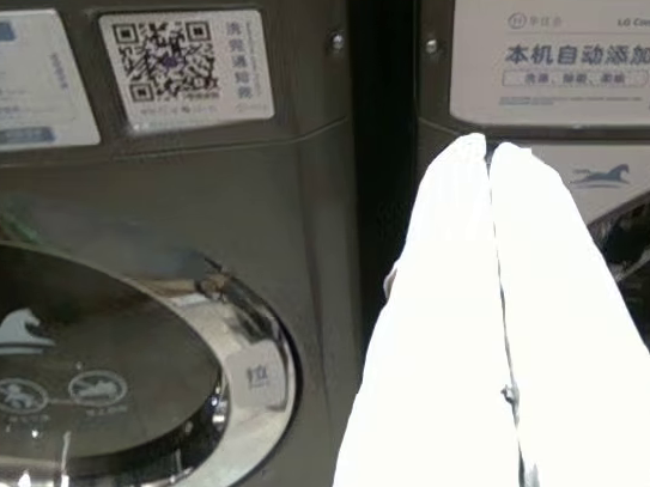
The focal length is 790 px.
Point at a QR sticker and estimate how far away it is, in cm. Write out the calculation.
Position in the image: (189, 58)
Endpoints: (115, 76), (266, 58)
Size in the image = √((266 - 115)² + (76 - 58)²) = 152 px
Physical size ≈ 9.9 cm
Distance = focal length × physical size / size in the image = 790 × 9.9 / 152 = 51.5 cm
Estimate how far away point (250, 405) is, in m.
0.811
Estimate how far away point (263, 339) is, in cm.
73.9
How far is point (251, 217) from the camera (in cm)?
62.2
